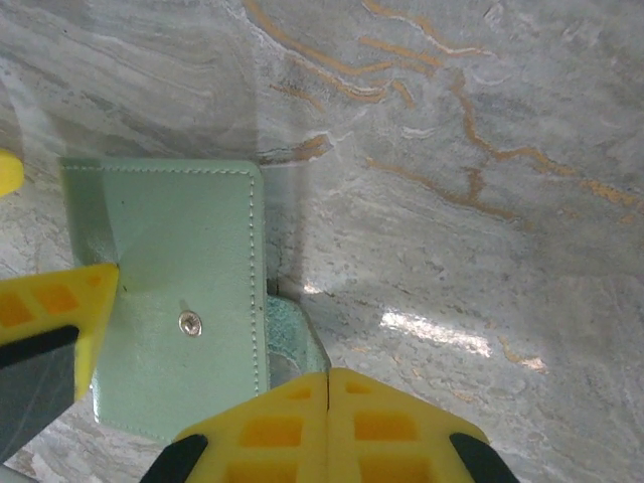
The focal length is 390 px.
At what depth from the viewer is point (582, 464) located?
11.6cm

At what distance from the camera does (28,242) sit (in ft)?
0.55

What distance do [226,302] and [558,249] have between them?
95 mm

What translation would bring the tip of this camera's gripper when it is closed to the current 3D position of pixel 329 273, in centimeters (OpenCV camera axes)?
(0.1, -2.5, 3.3)

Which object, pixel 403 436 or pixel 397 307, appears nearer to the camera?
pixel 403 436

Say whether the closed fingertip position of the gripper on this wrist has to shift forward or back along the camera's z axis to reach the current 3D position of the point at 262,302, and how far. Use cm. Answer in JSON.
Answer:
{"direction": "forward", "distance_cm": 2.3}

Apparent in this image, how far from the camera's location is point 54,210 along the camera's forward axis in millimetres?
156

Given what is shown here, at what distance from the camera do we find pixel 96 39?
0.13 meters

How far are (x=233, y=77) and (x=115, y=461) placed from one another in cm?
18.4

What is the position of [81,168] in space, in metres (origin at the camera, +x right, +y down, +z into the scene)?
(-0.080, -0.024, 0.128)

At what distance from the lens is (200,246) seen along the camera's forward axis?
0.391 ft

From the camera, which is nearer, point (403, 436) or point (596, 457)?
point (403, 436)

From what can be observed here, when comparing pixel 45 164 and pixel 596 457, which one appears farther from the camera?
pixel 45 164

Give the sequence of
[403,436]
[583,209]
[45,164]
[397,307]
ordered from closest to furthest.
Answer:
[403,436]
[583,209]
[397,307]
[45,164]

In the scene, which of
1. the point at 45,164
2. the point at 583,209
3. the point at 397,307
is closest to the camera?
the point at 583,209

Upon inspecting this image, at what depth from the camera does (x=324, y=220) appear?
12.2 centimetres

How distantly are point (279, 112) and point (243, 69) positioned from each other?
0.055 ft

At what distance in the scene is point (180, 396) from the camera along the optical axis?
13.6 cm

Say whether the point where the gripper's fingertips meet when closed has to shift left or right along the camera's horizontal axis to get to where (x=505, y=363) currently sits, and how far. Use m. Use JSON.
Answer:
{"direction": "right", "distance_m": 0.053}

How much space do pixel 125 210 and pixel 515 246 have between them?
0.12 m

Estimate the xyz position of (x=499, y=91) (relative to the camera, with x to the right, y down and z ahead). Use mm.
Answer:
(44, -38, 98)

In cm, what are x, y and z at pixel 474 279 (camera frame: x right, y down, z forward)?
(4.3, 1.1, 11.2)

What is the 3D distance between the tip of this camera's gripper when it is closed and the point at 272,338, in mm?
44

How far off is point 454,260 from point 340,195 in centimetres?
3.8

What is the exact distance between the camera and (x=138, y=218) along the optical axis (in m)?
0.12

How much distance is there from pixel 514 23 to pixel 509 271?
0.206 feet

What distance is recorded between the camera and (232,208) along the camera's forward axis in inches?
4.46
